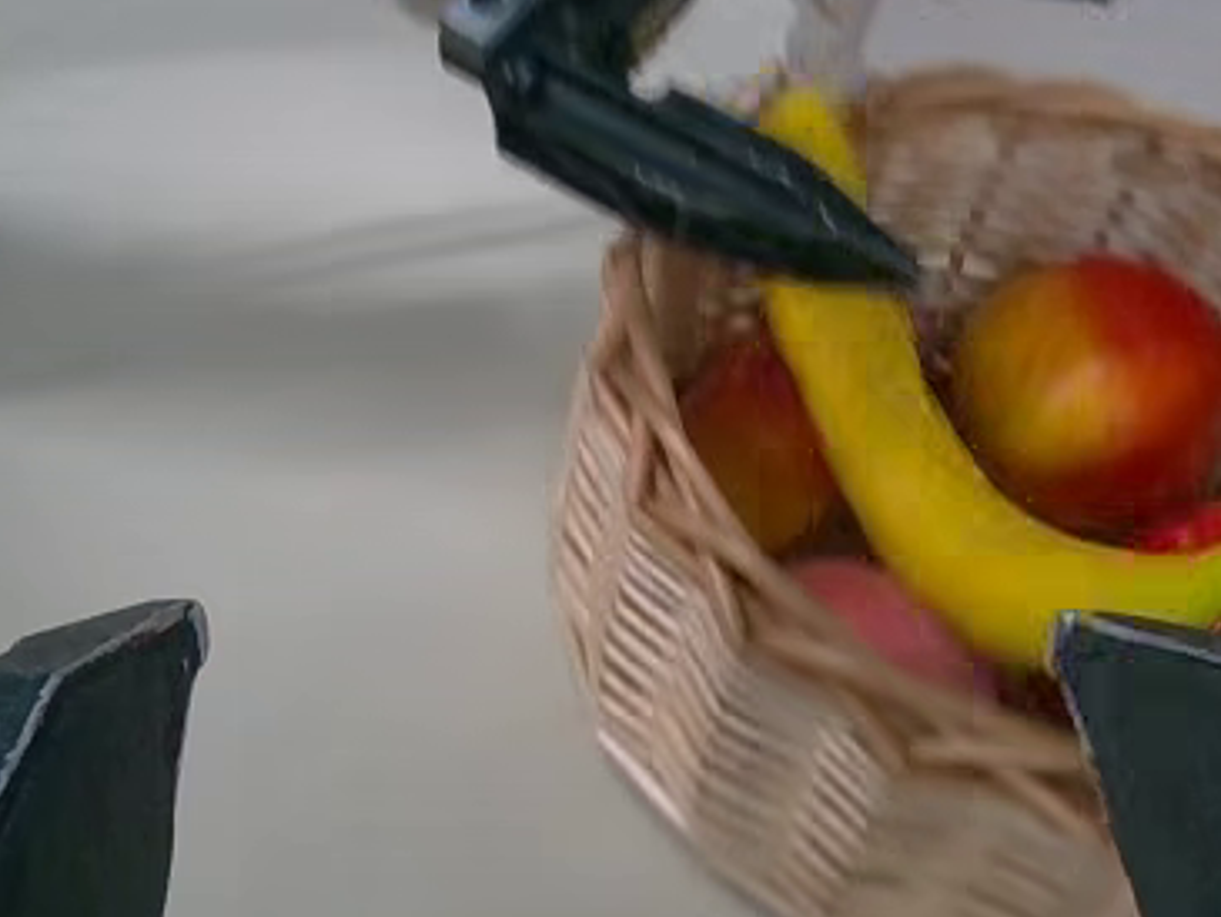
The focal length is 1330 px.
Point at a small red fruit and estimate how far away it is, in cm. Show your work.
Location: (740, 409)
Edge pixels: (713, 353), (803, 533)
Span in pixels = √((803 - 713)² + (533 - 353)²) = 201 px
Physical span ≈ 4.9 cm
Distance from the camera = focal length × physical span / span in pixels = 1330 × 4.9 / 201 = 32.4 cm
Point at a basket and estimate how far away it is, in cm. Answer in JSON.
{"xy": [914, 821], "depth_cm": 23.9}
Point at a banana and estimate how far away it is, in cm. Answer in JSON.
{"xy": [958, 543], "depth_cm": 27.1}
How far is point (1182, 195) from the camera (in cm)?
33.1
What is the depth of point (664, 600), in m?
0.259
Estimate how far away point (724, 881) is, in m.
0.300
